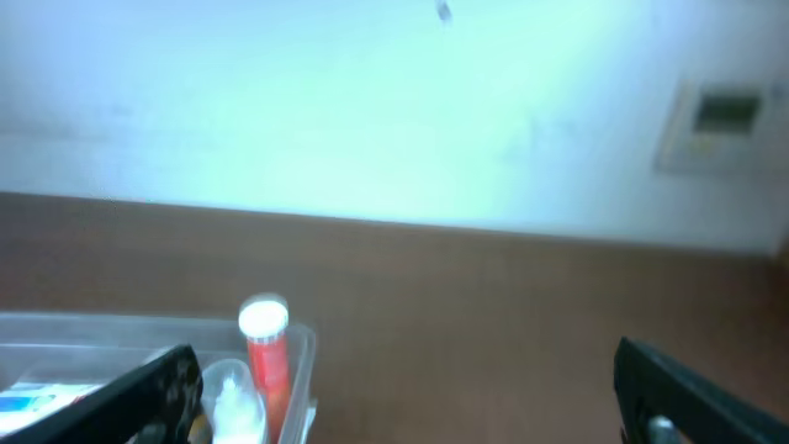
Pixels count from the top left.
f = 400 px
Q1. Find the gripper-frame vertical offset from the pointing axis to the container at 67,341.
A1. down: 16.8 centimeters

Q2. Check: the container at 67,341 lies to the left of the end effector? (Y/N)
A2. Y

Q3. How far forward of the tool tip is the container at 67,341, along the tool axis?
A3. 19.7 centimeters

